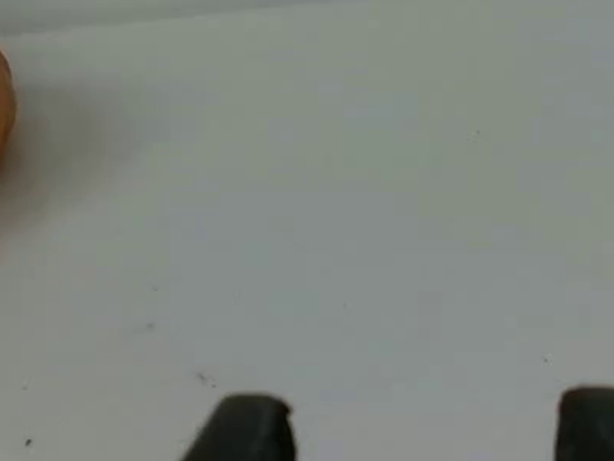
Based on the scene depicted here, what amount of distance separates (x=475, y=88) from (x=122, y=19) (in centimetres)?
17.4

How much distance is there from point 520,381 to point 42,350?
0.468 feet

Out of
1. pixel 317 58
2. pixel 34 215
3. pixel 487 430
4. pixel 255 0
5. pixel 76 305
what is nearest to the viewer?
pixel 487 430

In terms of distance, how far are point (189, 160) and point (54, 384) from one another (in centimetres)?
11.6

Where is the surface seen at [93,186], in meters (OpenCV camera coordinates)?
(-0.075, -0.016, 0.496)

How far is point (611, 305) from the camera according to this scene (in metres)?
0.408

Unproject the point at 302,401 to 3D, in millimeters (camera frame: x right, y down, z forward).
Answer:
(-1, 47, 393)

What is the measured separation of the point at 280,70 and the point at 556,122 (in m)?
0.116

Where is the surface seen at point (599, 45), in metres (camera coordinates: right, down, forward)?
(0.113, -0.071, 0.532)

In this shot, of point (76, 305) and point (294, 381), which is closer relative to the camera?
point (294, 381)

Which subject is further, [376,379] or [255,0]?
[255,0]

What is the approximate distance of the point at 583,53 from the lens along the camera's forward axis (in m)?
0.529

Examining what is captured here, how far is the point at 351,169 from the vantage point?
48.4 centimetres

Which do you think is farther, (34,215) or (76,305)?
(34,215)

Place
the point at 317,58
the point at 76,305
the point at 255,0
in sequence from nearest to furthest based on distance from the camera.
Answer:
the point at 76,305 → the point at 317,58 → the point at 255,0

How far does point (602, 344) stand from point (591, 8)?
205 mm

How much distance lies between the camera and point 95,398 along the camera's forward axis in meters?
0.406

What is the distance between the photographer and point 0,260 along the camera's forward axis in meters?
0.467

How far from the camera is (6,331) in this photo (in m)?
0.435

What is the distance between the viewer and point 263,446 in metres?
0.105

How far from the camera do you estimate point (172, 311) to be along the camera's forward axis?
43.3 cm

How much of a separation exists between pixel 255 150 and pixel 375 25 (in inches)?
3.92

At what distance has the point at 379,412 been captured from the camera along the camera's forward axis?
0.385m
